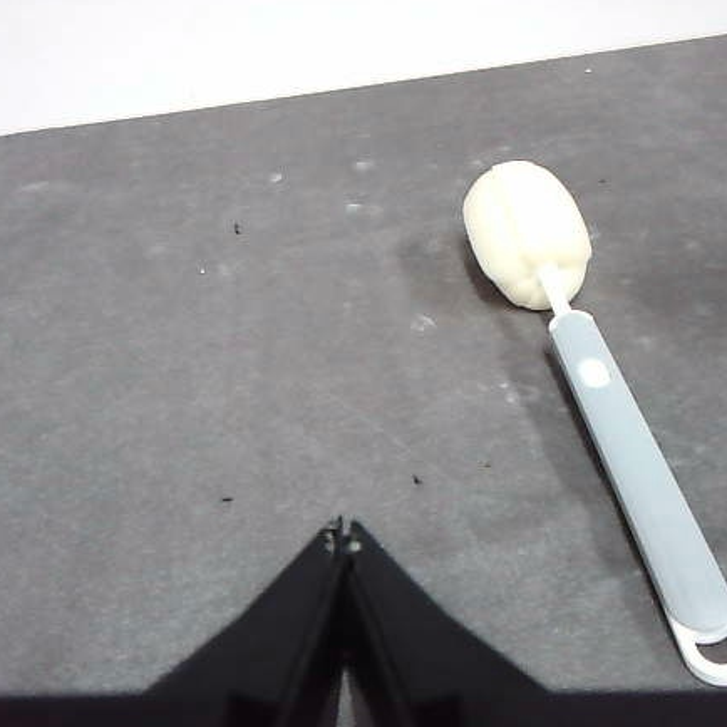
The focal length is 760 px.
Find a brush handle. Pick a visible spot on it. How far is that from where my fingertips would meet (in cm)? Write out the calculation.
Where the fingertips would meet: pixel (342, 548), depth ≈ 13.3 cm
Brush handle: pixel (704, 615), depth ≈ 21.6 cm
Ahead = object depth - fingertip depth = 21.6 - 13.3 = 8.3 cm
Right of the fingertips ≈ 10.2 cm
Down from the fingertips ≈ 3.6 cm
Distance = √(ahead² + right² + down²) = √(8.3² + 10.2² + 3.6²) = 13.6 cm
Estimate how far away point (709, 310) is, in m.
0.355
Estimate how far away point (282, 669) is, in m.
0.084
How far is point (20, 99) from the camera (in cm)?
67.0
